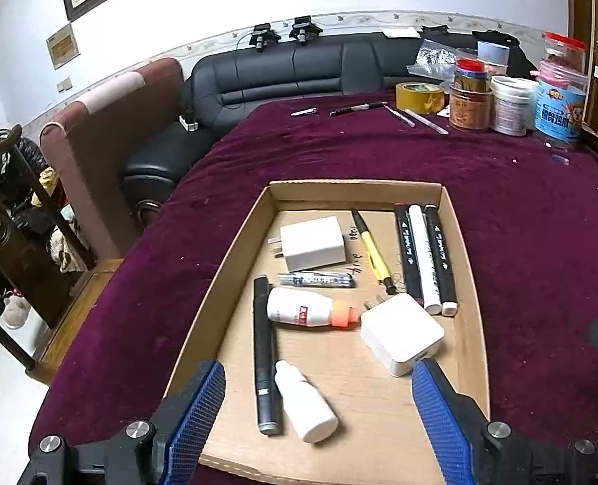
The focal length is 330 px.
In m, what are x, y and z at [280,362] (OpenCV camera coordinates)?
(-0.014, 0.086, 0.222)

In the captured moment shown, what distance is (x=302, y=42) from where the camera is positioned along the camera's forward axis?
1.42 m

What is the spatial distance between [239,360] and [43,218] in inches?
63.95

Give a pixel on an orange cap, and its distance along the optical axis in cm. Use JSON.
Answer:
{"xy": [343, 314], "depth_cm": 23.9}

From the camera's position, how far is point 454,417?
0.07 metres

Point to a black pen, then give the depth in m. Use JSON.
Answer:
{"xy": [264, 352], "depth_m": 0.229}

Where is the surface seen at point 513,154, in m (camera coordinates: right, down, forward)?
(0.358, -0.161, 0.449)

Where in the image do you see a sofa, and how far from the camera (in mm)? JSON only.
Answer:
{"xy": [261, 77], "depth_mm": 1447}

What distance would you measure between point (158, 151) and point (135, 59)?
92.2 cm

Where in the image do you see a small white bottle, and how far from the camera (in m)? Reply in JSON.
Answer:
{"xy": [306, 402], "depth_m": 0.186}

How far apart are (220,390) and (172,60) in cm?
199.5

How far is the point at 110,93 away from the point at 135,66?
0.73m

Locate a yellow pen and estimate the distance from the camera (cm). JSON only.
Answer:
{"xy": [375, 257], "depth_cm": 29.4}

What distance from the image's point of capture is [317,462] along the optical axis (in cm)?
17.1

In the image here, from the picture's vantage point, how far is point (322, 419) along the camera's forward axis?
174 mm

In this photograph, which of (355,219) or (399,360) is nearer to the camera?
(399,360)

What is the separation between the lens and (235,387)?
8.77 inches

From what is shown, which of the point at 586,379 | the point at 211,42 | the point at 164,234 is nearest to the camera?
the point at 586,379

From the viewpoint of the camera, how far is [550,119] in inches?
17.12

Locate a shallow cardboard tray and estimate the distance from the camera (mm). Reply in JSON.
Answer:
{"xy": [473, 294], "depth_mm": 214}

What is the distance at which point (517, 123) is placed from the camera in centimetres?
48.4

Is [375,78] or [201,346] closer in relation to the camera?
[201,346]

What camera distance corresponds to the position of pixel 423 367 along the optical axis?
0.327 feet
